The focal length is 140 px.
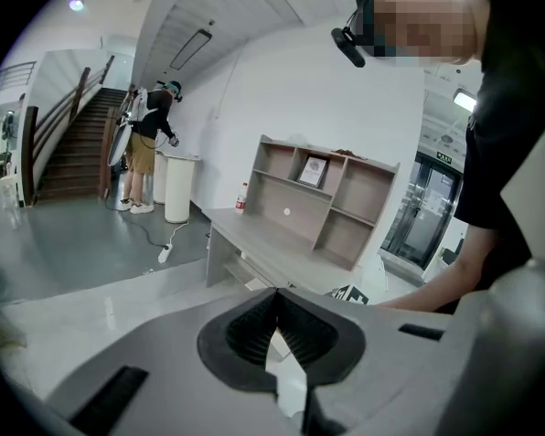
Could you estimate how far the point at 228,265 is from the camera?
3.457 feet

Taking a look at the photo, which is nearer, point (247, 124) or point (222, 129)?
point (247, 124)

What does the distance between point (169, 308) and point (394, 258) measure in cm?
383.1

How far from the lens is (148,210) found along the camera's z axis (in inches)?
53.08

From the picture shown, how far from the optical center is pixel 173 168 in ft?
3.790

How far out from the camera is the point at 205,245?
1171mm

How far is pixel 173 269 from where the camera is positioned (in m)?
0.824

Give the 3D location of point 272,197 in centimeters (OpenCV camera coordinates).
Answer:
(-0.4, -15.5, 105.5)

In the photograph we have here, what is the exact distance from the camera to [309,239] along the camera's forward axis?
91.0cm

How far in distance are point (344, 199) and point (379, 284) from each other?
712 mm

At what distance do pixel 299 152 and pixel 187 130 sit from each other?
220.6 centimetres

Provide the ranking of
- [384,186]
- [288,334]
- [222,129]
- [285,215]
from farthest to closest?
[222,129] → [285,215] → [384,186] → [288,334]

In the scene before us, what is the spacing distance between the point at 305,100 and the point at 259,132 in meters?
0.452

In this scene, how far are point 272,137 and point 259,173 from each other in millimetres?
307

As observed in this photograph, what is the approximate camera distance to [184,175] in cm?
124.0

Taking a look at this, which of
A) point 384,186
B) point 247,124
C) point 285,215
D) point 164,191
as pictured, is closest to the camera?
point 384,186

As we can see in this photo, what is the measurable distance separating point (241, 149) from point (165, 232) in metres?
1.078

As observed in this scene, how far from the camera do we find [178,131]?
2.119 metres

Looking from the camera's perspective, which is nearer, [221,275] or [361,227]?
[361,227]

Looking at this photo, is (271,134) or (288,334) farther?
(271,134)

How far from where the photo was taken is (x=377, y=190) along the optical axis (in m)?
0.650

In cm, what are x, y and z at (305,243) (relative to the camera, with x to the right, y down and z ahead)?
(20.7, 15.9, 83.5)

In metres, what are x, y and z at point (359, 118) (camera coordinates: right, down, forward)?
(0.522, -0.604, 0.647)
